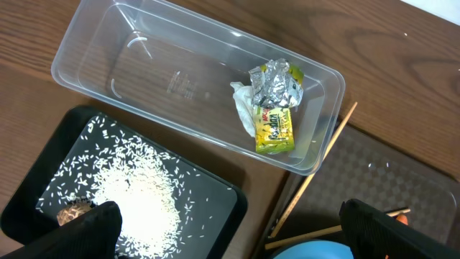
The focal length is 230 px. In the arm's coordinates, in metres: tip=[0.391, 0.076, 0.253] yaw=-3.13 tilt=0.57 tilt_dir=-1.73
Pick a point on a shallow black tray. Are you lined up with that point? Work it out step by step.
Shallow black tray: pixel (26, 224)
Going straight down, the gripper lands at: (211, 171)
Offset right in the image ≈ -0.250 m
Offset up in the image ≈ -0.071 m
Image right, in the arm's axes = (cos(yaw), sin(yaw)) = (cos(-3.13), sin(-3.13)) = (-1.000, -0.012)
Image up, in the arm's axes = (-sin(yaw), cos(yaw)) = (0.012, -1.000)
Move = offset right × image right + offset up × image up = -0.250 × (-1.000, -0.012) + (-0.071) × (0.012, -1.000) = (0.249, 0.074) m
Goal = tip + move = (0.391, 0.076) + (0.249, 0.074) = (0.640, 0.150) m
Distance to move = √(0.249² + 0.074²) = 0.260 m
Lined up (within 0.02 m)? 0.260 ≥ 0.02, so no
